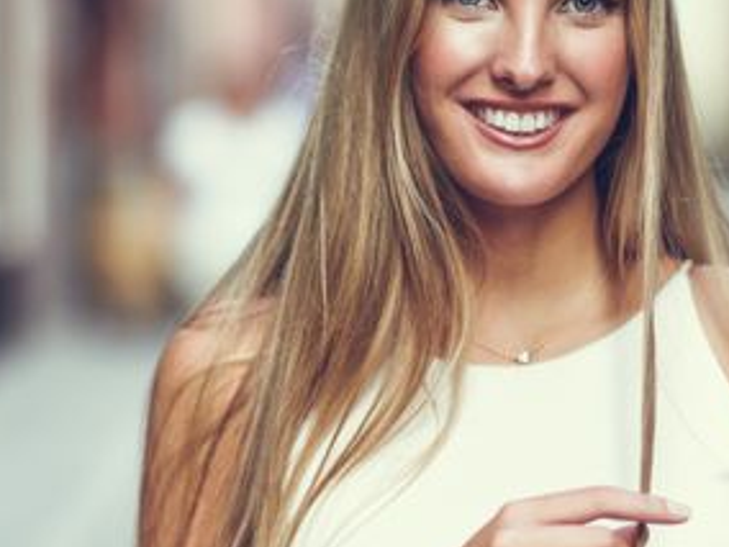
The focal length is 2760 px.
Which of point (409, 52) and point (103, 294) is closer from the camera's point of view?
point (409, 52)

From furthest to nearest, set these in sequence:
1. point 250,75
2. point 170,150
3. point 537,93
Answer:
point 250,75
point 170,150
point 537,93

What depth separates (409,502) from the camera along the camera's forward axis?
6.67 ft

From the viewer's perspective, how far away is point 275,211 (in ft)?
7.01

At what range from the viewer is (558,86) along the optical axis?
2.02 metres

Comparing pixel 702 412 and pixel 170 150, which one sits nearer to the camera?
pixel 702 412

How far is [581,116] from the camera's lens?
6.68 ft

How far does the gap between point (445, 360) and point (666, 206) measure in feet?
0.68

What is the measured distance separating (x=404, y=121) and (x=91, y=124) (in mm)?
19794

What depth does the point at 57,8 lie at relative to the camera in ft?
69.1

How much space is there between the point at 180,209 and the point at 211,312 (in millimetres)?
17496

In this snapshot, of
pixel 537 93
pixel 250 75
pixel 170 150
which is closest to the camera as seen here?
pixel 537 93

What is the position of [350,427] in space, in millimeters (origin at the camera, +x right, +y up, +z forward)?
(-11, -115, 2068)

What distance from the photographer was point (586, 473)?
2.03 metres

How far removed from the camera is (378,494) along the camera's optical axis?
6.68 ft

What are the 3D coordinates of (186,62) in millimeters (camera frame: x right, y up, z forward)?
(-1822, 2149, 28207)

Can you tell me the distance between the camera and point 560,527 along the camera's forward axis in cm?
183

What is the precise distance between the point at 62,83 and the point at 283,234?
19089 mm

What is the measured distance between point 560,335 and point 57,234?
18.2 m

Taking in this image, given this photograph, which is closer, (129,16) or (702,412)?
(702,412)

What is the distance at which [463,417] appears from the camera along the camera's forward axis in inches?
81.2

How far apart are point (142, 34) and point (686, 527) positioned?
75.2 ft

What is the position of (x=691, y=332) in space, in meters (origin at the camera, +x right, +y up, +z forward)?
(0.25, -0.04, 2.08)
